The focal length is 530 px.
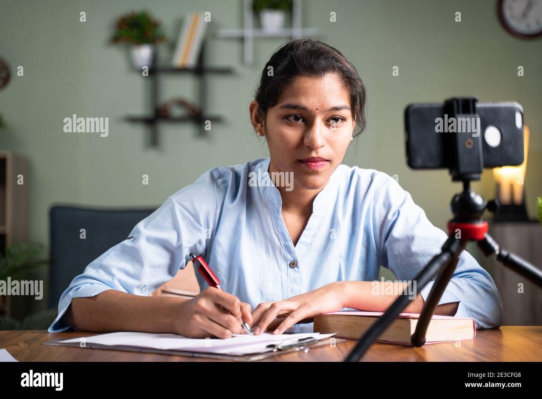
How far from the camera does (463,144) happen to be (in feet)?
1.97

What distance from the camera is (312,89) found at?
1.17 m

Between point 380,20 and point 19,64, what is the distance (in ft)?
6.82

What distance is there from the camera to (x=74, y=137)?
9.95ft

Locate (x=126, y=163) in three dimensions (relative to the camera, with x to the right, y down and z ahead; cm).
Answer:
(-83, -21, 302)

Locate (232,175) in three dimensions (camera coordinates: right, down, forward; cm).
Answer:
(-10, -6, 136)

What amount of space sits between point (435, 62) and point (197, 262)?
2415 millimetres

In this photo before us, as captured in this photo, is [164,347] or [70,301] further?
[70,301]

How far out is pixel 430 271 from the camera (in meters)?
0.58

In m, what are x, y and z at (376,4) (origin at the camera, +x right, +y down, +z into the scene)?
(0.60, -1.11, 3.01)

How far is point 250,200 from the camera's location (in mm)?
1328

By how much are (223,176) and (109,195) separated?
184cm

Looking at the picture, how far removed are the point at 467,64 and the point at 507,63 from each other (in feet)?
0.77

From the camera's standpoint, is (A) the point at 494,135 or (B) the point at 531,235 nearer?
(A) the point at 494,135

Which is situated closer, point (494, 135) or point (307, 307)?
point (494, 135)

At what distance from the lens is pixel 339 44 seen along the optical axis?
299cm

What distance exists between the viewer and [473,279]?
1.08 meters

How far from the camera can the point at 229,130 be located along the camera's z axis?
3.03m

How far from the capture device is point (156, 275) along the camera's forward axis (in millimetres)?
1198

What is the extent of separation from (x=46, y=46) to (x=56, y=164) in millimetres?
677

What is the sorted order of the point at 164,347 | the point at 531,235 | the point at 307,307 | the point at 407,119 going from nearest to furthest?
the point at 407,119
the point at 164,347
the point at 307,307
the point at 531,235

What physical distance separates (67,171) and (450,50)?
7.57 ft

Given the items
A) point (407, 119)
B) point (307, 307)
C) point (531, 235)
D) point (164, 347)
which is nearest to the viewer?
point (407, 119)
